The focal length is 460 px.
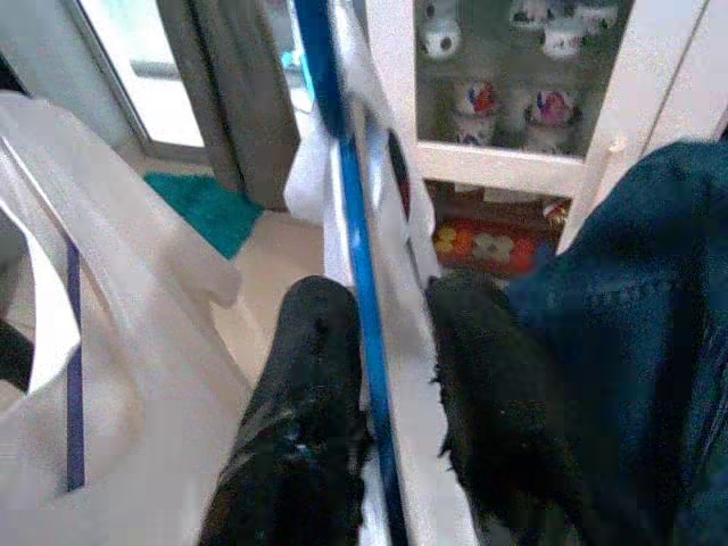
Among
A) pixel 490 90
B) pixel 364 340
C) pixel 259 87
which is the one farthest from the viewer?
pixel 259 87

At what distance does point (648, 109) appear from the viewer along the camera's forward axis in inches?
22.54

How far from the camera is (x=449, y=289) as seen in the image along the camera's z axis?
3.18 inches

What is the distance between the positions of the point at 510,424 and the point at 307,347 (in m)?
0.03

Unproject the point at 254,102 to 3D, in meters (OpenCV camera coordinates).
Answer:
(-0.255, -0.373, 1.071)

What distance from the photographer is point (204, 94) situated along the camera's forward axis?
3.567 feet

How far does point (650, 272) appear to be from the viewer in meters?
0.14

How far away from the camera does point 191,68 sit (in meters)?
1.04

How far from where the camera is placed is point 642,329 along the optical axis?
0.445 feet

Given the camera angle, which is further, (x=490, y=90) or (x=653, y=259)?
(x=490, y=90)

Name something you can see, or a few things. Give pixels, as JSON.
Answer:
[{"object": "blue hanger", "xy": [353, 226]}]

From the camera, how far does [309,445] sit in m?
0.06

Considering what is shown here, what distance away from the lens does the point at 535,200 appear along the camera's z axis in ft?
2.73

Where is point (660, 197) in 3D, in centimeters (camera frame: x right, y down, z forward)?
(8.7, -1.9, 13.4)

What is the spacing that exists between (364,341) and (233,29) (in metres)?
1.01

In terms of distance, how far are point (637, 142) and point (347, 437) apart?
68.1 centimetres
